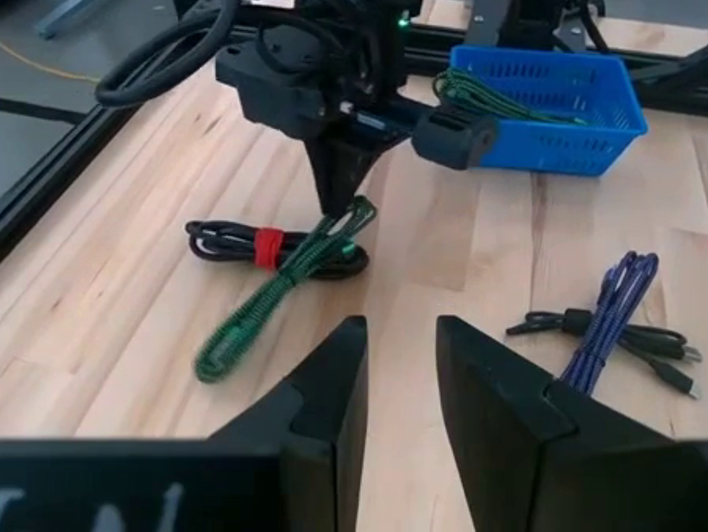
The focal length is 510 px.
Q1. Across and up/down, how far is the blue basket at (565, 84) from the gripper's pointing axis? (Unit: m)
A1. To center the blue basket at (565, 84) on the tool axis, the gripper moves 0.18 m to the right and 0.04 m up.

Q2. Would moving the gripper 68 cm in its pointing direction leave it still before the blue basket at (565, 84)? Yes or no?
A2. No.

